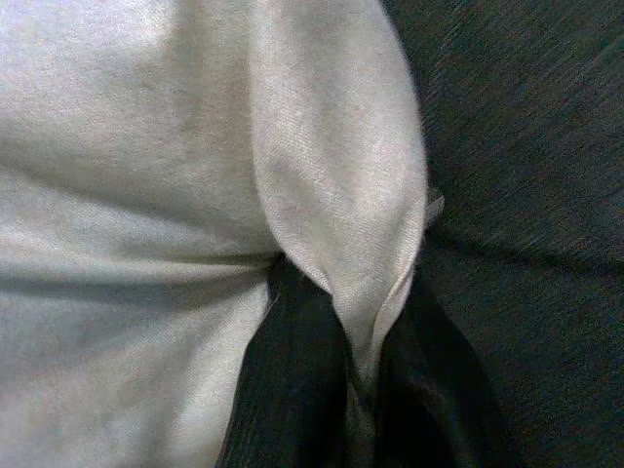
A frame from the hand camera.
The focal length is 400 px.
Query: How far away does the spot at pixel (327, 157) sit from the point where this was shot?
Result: 2.5 in.
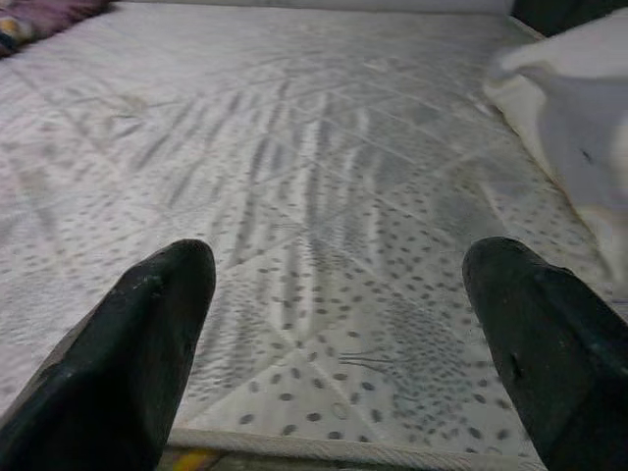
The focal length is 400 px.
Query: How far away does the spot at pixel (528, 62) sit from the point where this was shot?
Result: 21.2 in.
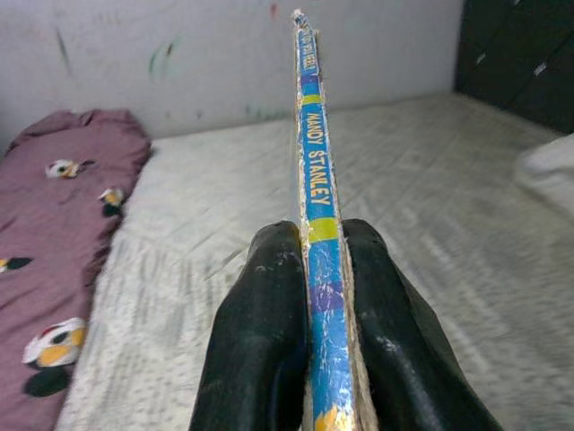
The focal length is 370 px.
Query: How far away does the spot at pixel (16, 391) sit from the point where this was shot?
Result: 19.1 in.
